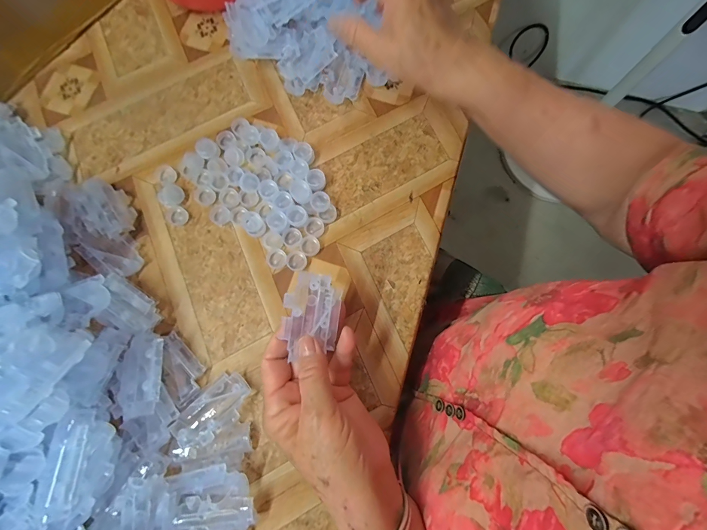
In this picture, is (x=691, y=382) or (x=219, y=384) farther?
(x=219, y=384)

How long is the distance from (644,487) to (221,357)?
1.010 ft

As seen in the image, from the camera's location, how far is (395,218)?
343 millimetres

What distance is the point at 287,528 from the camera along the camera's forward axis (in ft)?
0.914

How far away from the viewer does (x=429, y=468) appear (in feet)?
0.877

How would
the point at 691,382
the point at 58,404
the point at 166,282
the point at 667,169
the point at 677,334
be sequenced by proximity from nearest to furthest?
the point at 691,382, the point at 677,334, the point at 58,404, the point at 667,169, the point at 166,282

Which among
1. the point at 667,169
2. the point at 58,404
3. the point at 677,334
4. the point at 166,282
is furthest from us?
the point at 166,282

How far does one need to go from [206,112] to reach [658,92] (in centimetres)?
161.4

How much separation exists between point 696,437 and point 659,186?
0.197 m

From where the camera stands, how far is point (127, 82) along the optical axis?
0.387 m

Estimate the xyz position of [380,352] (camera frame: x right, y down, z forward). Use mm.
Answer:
(26, 84, 311)

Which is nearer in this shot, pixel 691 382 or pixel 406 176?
pixel 691 382

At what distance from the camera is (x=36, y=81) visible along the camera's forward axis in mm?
386

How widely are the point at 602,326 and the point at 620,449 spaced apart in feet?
0.305

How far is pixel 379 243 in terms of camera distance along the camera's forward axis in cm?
33.7

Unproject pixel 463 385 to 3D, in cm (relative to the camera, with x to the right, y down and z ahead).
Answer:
(9.9, 10.9, 29.3)

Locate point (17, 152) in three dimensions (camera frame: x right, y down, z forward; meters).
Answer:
(-0.344, -0.116, 0.332)

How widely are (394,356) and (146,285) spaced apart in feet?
0.852

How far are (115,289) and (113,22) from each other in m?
0.358

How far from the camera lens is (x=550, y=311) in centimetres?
26.2

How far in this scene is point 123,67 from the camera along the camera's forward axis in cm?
39.5

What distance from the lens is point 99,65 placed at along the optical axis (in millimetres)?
394

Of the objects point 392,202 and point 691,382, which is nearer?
point 691,382
